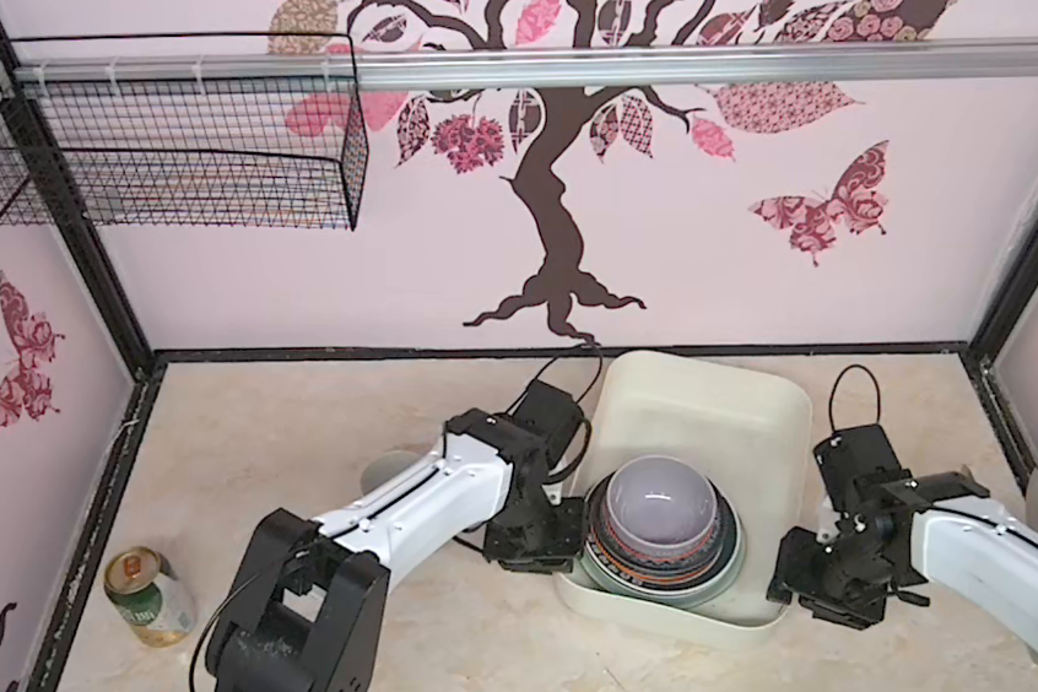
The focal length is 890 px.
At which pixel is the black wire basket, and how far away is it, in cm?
(102, 129), 95.3 cm
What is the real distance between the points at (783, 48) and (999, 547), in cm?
60.6
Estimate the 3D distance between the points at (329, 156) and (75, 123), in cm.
33.3
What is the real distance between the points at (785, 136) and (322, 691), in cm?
83.0
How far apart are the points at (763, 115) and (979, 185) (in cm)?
31.6
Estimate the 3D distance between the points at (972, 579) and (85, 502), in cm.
101.8
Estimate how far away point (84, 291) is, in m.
1.131
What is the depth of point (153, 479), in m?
1.102
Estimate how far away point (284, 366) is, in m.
1.231
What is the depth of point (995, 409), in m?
1.229
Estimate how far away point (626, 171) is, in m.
1.074
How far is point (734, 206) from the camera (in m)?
1.114
